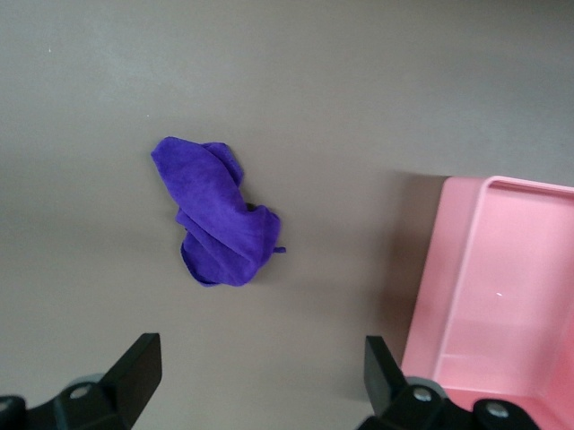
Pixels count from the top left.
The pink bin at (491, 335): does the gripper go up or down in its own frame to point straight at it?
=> Down
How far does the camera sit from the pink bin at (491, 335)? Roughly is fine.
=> About 0.48m
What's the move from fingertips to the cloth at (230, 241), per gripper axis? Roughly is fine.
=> Left: 0.05m, up: 0.01m, forward: 0.22m
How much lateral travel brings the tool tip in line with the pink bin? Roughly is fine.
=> Right: 0.30m
